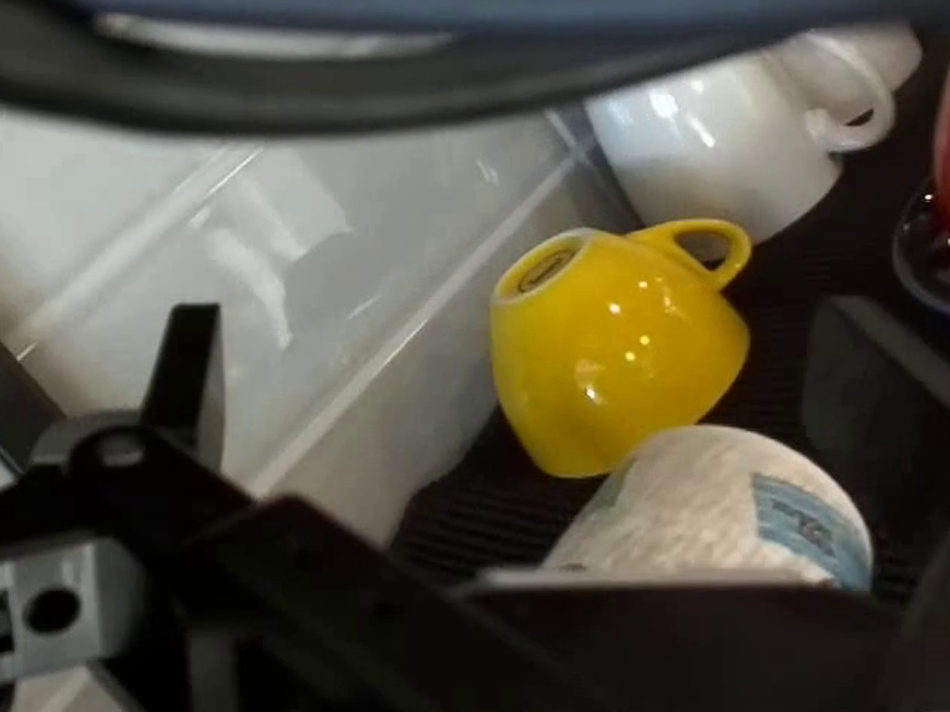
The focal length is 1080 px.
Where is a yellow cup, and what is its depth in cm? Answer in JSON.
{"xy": [615, 324], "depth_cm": 37.1}
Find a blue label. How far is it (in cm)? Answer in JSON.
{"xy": [800, 523], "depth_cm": 22.0}
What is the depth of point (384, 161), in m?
0.467
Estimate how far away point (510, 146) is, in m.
0.495
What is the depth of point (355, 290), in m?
0.450
